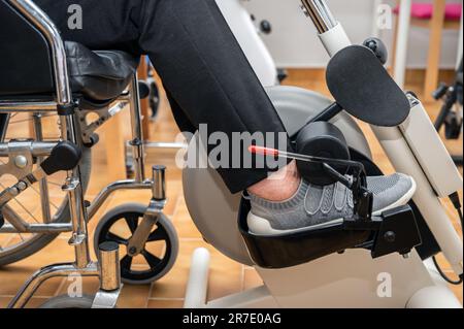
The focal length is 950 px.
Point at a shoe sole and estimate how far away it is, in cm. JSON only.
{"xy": [266, 227], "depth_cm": 159.6}
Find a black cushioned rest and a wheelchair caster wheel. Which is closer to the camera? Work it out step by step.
Black cushioned rest: pixel (366, 88), depth ≈ 153.2 cm
Wheelchair caster wheel: pixel (153, 248), depth ≈ 222.9 cm
Depths: 153.2 < 222.9
Answer: black cushioned rest
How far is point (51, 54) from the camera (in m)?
1.495
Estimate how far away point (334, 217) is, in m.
1.596
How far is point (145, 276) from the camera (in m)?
2.073
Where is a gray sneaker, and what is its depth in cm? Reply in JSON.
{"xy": [326, 204], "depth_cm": 159.0}
